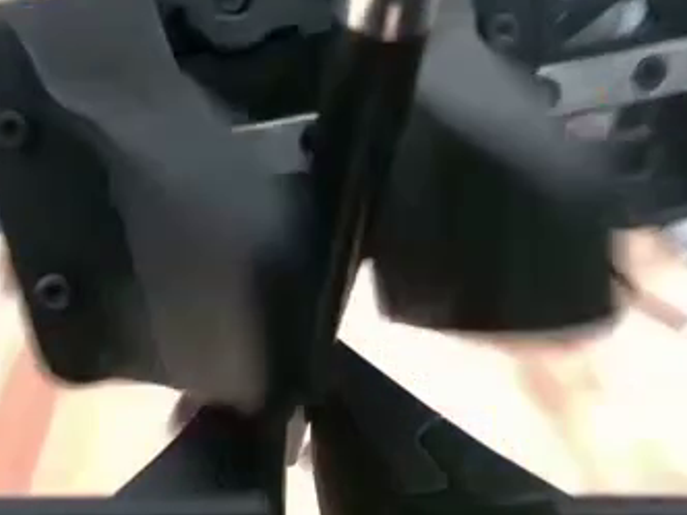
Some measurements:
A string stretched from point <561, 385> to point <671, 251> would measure 24.7 cm.
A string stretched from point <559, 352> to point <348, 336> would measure 12.3 cm.
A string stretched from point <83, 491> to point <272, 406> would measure 22.0 cm.
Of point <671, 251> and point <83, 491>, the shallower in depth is point <83, 491>.
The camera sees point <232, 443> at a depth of 6.9 cm.
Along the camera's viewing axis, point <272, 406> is 7.8 cm out.
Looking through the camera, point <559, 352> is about 41.2 cm away.
